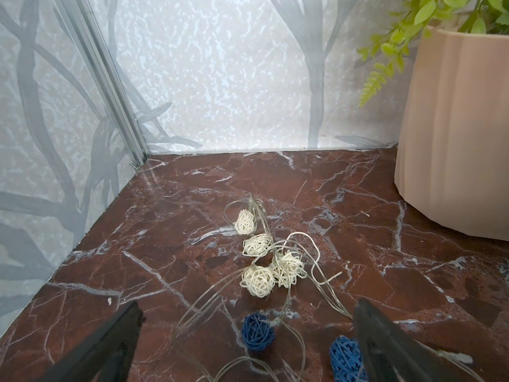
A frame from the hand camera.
### how much do we shift the wrist sideways to center the fingers on the blue ball located at (258, 333)
Report lengths in centimeters.
About 1.1 cm to the right, I think.

### on the wrist cam picture how far up or down is the blue ball located at (258, 333) from where the fingers aim
Report lengths in centimeters.
I'd say 9.1 cm down.

